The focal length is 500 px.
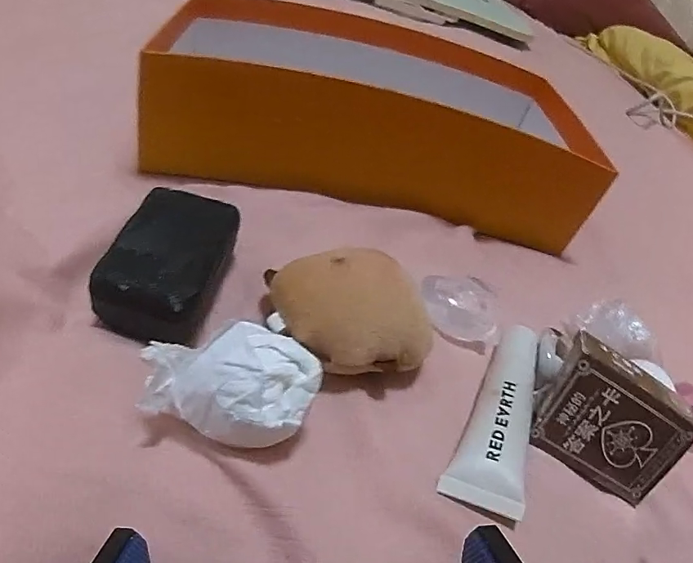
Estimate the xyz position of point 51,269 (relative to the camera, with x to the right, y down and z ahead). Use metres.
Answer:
(-0.115, -0.010, 0.175)

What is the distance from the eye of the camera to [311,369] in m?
0.134

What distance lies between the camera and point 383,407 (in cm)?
16.2

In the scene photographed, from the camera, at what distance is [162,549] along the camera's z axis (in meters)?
0.110

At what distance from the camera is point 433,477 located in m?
0.146

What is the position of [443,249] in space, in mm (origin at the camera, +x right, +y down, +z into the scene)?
(46, -16, 240)

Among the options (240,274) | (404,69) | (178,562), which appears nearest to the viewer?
(178,562)

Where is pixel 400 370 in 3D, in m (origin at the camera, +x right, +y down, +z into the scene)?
(0.018, 0.029, 0.164)

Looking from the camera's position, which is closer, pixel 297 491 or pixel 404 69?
pixel 297 491

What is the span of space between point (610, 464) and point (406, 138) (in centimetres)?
16.2

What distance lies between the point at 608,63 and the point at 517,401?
0.963m

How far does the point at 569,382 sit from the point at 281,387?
9.4 centimetres

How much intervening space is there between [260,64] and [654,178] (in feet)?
1.422

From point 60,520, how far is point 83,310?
8.2cm

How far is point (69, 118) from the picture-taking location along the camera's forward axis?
0.855 ft

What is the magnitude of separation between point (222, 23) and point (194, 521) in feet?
0.974

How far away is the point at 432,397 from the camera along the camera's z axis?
17.2cm

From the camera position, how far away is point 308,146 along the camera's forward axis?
0.758ft

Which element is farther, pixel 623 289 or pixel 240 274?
pixel 623 289

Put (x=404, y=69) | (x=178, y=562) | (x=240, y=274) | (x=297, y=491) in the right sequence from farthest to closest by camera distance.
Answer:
(x=404, y=69) → (x=240, y=274) → (x=297, y=491) → (x=178, y=562)

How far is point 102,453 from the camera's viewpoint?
12.6 centimetres

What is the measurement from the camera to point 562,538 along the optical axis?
139 millimetres

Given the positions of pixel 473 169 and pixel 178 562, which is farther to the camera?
pixel 473 169
